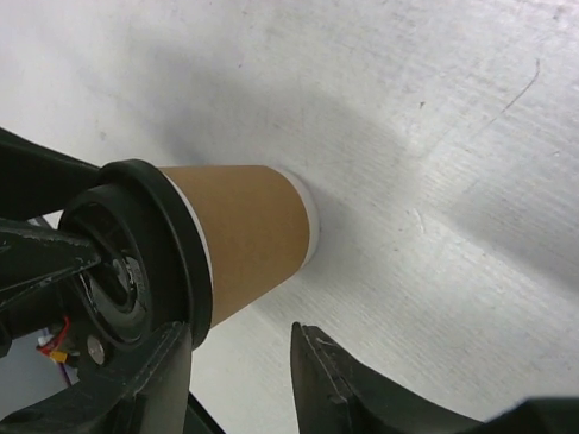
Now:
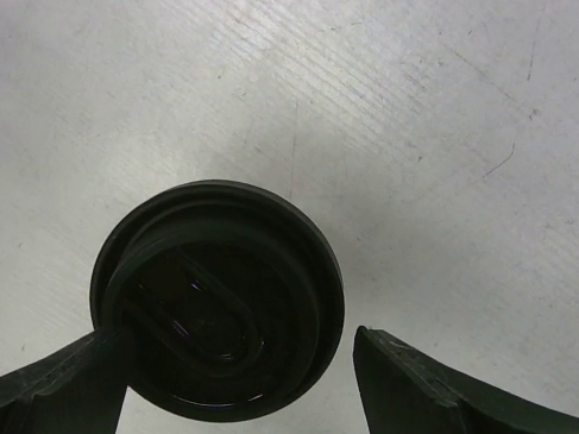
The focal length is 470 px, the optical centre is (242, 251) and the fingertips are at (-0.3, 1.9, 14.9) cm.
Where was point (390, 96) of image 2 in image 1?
[379, 42]
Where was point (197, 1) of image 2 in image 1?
[217, 4]
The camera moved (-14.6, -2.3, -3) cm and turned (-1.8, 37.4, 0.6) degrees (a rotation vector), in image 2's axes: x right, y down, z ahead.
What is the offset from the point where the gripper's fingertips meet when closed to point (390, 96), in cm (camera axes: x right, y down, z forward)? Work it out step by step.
In image 1: (379, 42)
Lens distortion: small
Corrected for the turn = (379, 42) rotated by (1.8, -37.4, -0.6) degrees = (57, 17)
Disparity in x = 57 - 390 = -333 px
Pixels from centre = 57 - 242 = -185 px
Depth = (focal length * move right - pixels from centre * move ahead) / disparity = (470 * (-14.6) - (-185) * (-3)) / (-333) = (-6862 - 555) / (-333) = -7417 / (-333) = 22.3 cm
Right of the camera = (x - centre x) * depth / focal length = (390 - 242) * 22.3 / 470 = 7.0 cm
Down from the camera = (y - centre y) * depth / focal length = (96 - 251) * 22.3 / 470 = -7.4 cm
Offset = (right, down, depth) - fingertips = (7.0, -7.4, 22.3) - (-0.3, 1.9, 14.9) = (7.3, -9.3, 7.4) cm
Would closing now pinch that exact spot? no
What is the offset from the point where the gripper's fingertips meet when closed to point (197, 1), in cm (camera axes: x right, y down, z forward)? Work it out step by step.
In image 1: (217, 4)
Lens distortion: small
Corrected for the turn = (217, 4) rotated by (1.8, -37.4, -0.6) degrees = (-168, -96)
Disparity in x = -168 - 197 = -365 px
Pixels from centre = -168 - 242 = -410 px
Depth = (focal length * move right - pixels from centre * move ahead) / disparity = (470 * (-14.6) - (-410) * (-3)) / (-365) = (-6862 - 1230) / (-365) = -8092 / (-365) = 22.2 cm
Right of the camera = (x - centre x) * depth / focal length = (197 - 242) * 22.2 / 470 = -2.1 cm
Down from the camera = (y - centre y) * depth / focal length = (1 - 251) * 22.2 / 470 = -11.8 cm
Offset = (right, down, depth) - fingertips = (-2.1, -11.8, 22.2) - (-0.3, 1.9, 14.9) = (-1.8, -13.7, 7.3) cm
Would closing now pinch that exact spot? no
